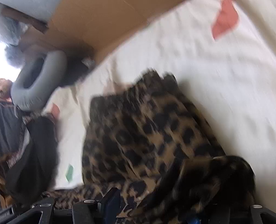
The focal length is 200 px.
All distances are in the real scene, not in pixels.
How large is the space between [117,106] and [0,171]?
703mm

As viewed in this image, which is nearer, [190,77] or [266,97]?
[266,97]

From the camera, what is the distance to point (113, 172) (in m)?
0.257

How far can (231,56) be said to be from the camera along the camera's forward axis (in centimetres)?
21.1

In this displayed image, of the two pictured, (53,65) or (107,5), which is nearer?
(107,5)

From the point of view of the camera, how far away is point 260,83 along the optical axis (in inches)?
6.64

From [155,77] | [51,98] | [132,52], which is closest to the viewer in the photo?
[155,77]

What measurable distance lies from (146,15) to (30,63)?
59.0 centimetres

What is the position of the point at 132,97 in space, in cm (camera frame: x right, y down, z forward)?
(-0.7, -1.9, 26.5)

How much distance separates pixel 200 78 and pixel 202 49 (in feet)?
0.160

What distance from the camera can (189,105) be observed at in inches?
8.35

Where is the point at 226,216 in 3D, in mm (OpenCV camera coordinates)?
(38, 44, 72)

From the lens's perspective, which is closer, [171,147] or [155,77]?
[171,147]

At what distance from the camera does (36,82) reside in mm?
688

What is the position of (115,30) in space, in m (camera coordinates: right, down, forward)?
(-0.072, -0.255, 0.590)

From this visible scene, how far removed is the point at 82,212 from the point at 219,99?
0.582 feet

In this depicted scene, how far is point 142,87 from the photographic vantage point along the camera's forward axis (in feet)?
0.830

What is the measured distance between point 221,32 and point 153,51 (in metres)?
0.147

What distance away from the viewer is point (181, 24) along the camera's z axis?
1.076ft

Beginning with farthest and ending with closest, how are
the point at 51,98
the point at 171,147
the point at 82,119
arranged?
the point at 51,98 → the point at 82,119 → the point at 171,147

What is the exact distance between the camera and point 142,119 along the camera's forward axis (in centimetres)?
24.2

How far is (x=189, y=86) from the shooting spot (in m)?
0.251

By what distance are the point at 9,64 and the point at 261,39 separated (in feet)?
3.163
